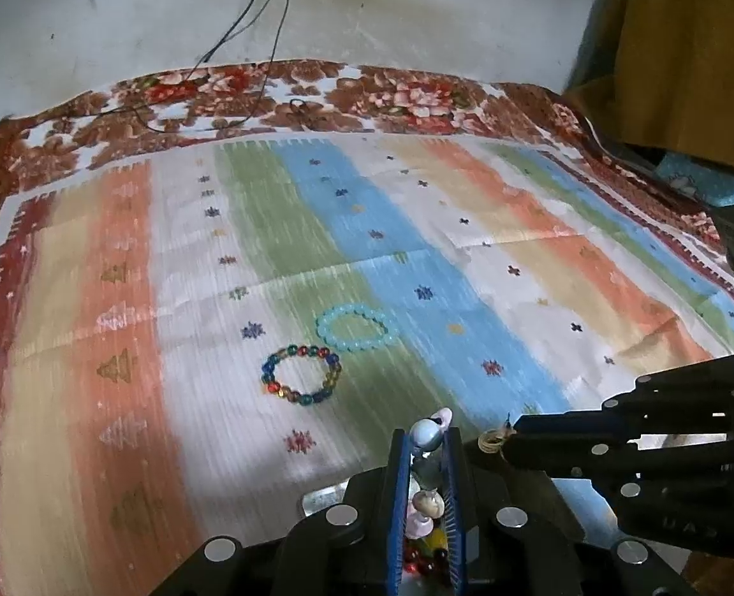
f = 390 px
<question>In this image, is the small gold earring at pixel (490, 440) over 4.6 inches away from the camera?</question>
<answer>Yes</answer>
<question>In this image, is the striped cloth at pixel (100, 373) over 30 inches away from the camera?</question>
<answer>No</answer>
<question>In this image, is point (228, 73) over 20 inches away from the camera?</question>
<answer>Yes</answer>
